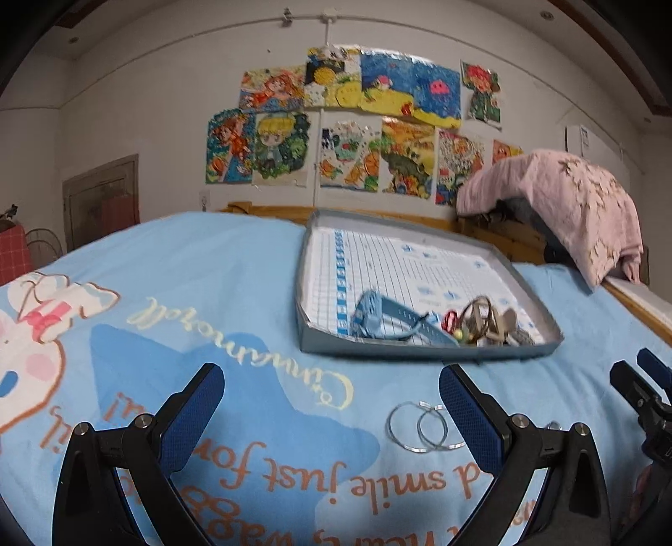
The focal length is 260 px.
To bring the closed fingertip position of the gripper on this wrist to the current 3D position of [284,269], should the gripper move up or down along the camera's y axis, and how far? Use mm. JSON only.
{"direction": "up", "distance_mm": 61}

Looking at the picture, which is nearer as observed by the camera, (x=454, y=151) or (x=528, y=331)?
(x=528, y=331)

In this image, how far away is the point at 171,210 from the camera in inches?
44.38

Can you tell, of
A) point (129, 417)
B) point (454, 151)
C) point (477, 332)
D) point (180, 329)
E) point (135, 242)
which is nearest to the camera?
point (129, 417)

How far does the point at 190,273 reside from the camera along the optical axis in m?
0.24

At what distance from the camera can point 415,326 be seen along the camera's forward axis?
0.765 feet

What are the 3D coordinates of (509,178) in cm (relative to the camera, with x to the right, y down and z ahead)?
(57.4, -37.0, 63.1)

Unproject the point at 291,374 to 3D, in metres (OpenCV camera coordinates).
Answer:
(-0.032, 0.064, 0.194)

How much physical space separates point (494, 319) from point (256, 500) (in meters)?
0.28

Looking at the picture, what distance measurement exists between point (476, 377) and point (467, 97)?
53.27 inches

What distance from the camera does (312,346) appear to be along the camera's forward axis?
21.7 centimetres

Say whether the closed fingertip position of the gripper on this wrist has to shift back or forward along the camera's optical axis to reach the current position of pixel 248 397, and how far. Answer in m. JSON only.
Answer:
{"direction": "forward", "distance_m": 0.027}

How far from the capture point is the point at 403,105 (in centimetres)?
92.6

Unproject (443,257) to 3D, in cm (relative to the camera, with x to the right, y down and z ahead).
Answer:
(18.7, -5.9, 40.4)

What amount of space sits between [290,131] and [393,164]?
0.49 meters

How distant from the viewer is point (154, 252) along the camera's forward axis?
27.0 centimetres

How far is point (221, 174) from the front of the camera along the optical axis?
1064 millimetres

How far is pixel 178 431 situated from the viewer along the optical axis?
63mm

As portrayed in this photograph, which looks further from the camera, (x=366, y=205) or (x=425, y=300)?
(x=366, y=205)

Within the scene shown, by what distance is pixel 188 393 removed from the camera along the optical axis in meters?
0.08

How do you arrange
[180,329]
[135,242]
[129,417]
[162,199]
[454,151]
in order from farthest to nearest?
[162,199] → [454,151] → [135,242] → [180,329] → [129,417]

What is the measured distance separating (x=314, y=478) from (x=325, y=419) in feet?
0.16

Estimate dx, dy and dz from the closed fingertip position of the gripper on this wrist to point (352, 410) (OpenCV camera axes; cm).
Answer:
(1.5, 5.1, 4.5)

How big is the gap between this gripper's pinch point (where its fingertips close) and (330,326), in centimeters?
12.0

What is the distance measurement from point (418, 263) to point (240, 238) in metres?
0.25

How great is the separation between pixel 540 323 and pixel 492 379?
0.18 metres
